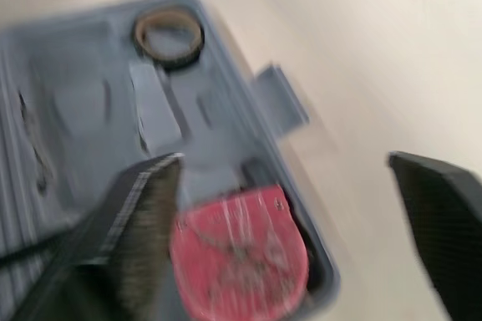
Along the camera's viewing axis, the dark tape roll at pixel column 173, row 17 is 20 cm out.
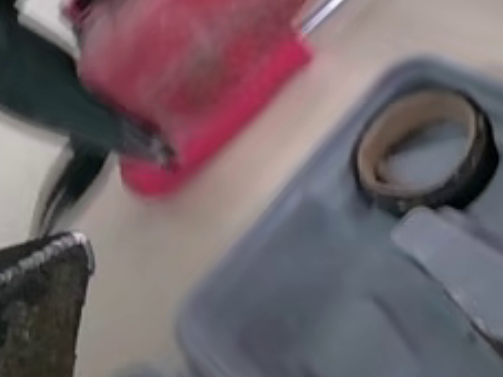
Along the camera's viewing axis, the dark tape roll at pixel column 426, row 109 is 26 cm out.
